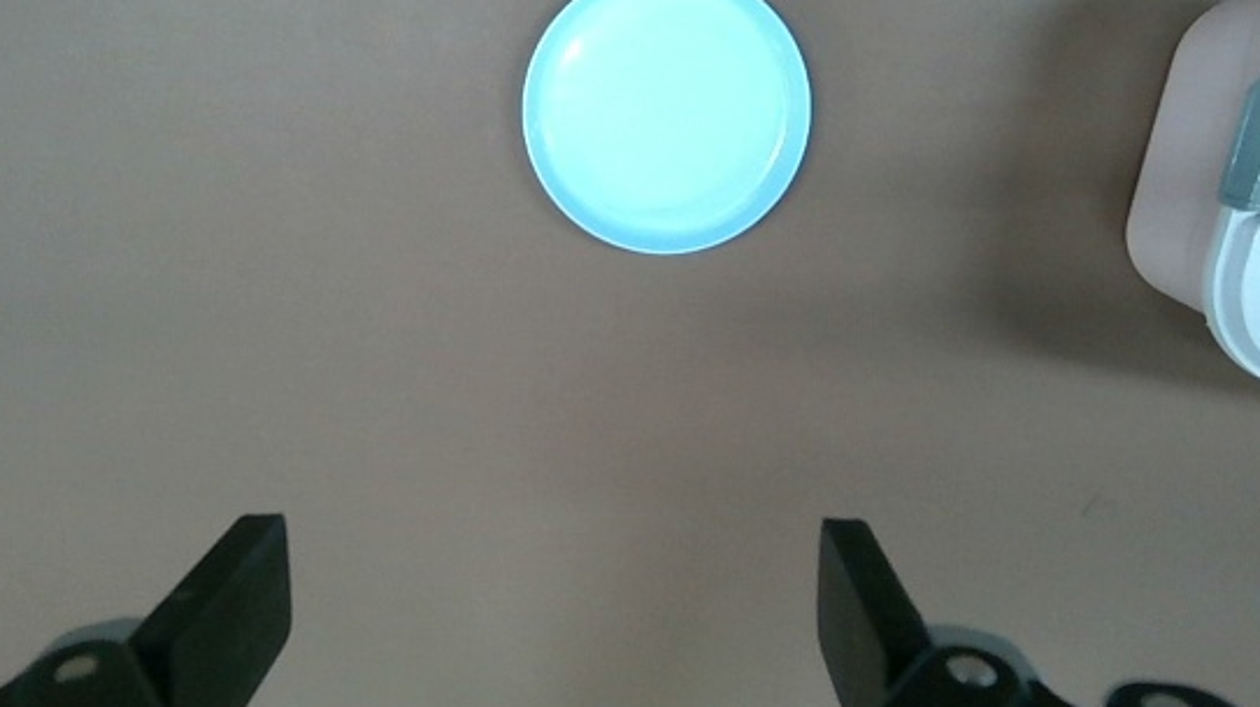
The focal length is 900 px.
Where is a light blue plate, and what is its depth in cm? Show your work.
Position in the image: (666, 84)
Opposite edges: (524, 109), (810, 109)
Size in the image = 810 - 524 = 286 px
Actual size ≈ 18.5 cm
Distance from the camera = focal length × actual size / size in the image = 900 × 18.5 / 286 = 58.2 cm
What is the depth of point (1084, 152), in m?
0.595
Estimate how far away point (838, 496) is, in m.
0.641
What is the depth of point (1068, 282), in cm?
61.0
